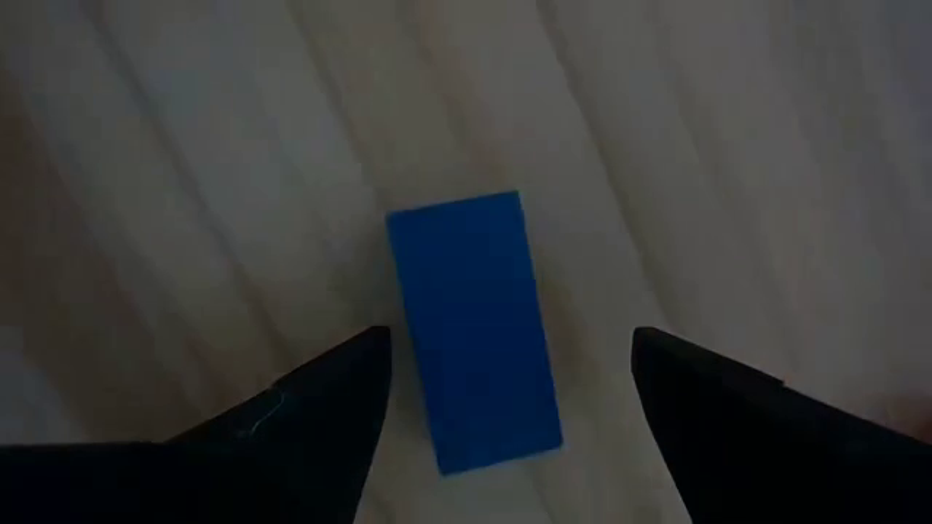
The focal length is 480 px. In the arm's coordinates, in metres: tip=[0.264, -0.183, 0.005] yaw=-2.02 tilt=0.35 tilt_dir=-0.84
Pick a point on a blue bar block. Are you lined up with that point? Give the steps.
Blue bar block: pixel (474, 334)
Where the gripper would land: (516, 344)
Error right in the image ≈ -0.011 m
Error up in the image ≈ 0.004 m
Image right, in the arm's axes = (cos(yaw), sin(yaw)) = (cos(-2.02), sin(-2.02)) = (-0.434, -0.901)
Image up, in the arm's axes = (-sin(yaw), cos(yaw)) = (0.901, -0.434)
Move = error right * image right + error up * image up = -0.011 * (-0.434, -0.901) + 0.004 * (0.901, -0.434) = (0.008, 0.008) m
Goal = tip + move = (0.264, -0.183) + (0.008, 0.008) = (0.272, -0.175) m
Length of the move = sqrt(0.008^2 + 0.008^2) = 0.011 m
Lined up (within 0.02 m)? 0.011 < 0.02, so yes
